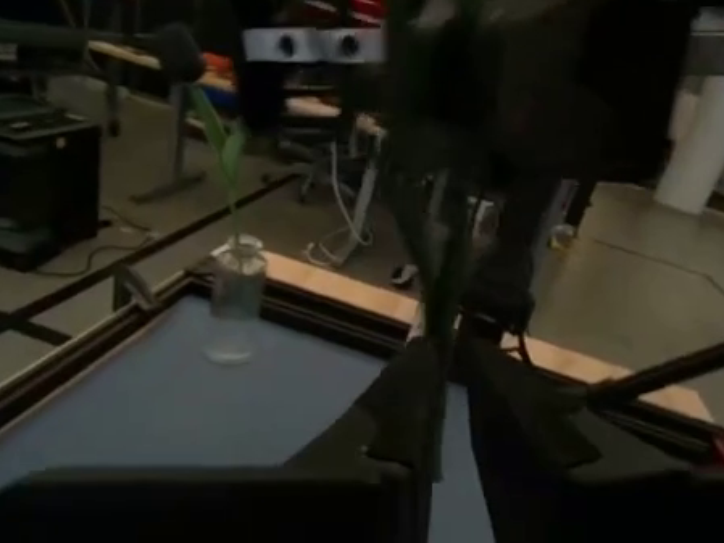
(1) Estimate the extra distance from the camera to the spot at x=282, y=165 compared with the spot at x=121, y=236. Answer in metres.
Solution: 1.51 m.
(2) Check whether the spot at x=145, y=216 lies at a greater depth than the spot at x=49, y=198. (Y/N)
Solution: Y.
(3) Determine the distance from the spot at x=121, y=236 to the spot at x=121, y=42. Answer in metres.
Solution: 1.15 m.
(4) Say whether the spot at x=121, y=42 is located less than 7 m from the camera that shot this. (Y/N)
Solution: Y.
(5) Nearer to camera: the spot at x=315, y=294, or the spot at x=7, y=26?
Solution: The spot at x=315, y=294.
